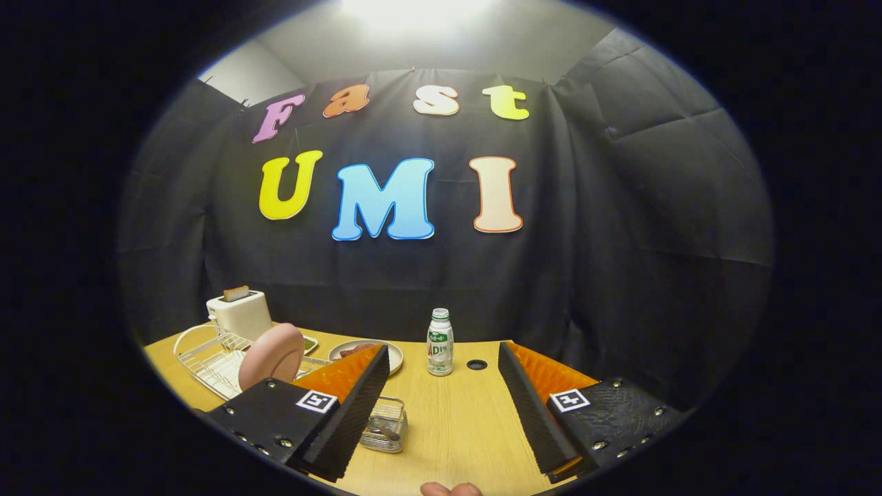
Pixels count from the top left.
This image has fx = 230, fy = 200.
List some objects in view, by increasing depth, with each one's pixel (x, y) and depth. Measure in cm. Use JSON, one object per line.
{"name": "white bottle", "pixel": [439, 337], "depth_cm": 45.8}
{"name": "yellow letter U", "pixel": [270, 206], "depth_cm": 66.3}
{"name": "blue letter M", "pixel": [405, 189], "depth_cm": 68.7}

